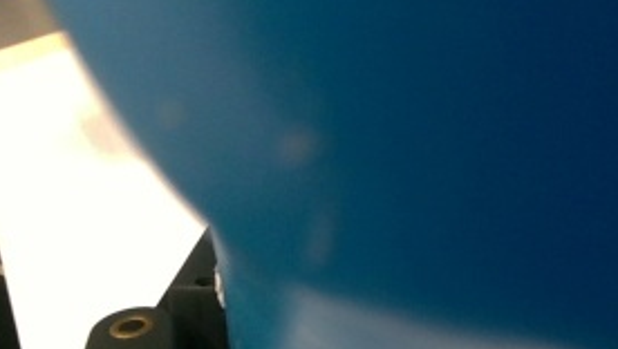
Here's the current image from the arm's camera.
which farther the surface at 180,305 or the surface at 77,95 = The surface at 77,95
front-most of the surface at 54,108, the surface at 135,184 = The surface at 135,184
range to the surface at 104,162 = 46.3 cm
estimated depth of the surface at 220,329 = 8.4 cm
Euclidean distance the surface at 104,162 to the surface at 180,305 = 41.3 cm
the surface at 137,218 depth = 41.2 cm
